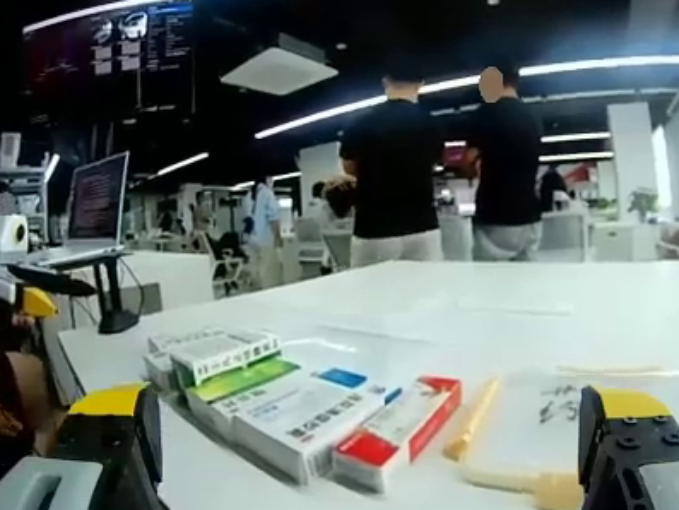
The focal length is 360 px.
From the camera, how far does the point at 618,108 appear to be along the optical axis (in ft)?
13.353

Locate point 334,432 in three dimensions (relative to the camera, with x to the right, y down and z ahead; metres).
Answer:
(-0.005, 0.128, 0.241)

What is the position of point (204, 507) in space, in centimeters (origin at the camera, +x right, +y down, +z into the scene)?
(-9.2, 17.0, 18.7)

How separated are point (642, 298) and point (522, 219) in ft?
3.771

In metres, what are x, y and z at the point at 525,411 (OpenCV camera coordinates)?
(0.150, 0.132, 0.251)

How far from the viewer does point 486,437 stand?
23.0 cm

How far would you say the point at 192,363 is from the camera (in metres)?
0.321

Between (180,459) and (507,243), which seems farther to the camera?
(507,243)

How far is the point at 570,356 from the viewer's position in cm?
37.4

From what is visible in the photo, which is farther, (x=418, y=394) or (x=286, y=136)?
(x=286, y=136)

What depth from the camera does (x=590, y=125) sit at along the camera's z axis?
439.4cm

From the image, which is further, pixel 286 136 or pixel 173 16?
pixel 286 136

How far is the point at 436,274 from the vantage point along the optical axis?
42.47 inches

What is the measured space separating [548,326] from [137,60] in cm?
113.0

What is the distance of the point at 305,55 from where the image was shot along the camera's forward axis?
3093 mm

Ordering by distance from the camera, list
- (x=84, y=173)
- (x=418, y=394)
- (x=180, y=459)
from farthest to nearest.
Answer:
(x=84, y=173) > (x=418, y=394) > (x=180, y=459)

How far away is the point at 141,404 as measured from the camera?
0.088 metres

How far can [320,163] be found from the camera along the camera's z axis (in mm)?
5024

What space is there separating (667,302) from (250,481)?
0.733 meters

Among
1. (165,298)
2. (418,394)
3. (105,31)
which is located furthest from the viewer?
(165,298)

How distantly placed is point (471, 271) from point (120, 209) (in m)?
1.024

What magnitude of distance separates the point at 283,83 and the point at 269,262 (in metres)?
2.121

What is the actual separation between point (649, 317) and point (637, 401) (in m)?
0.556
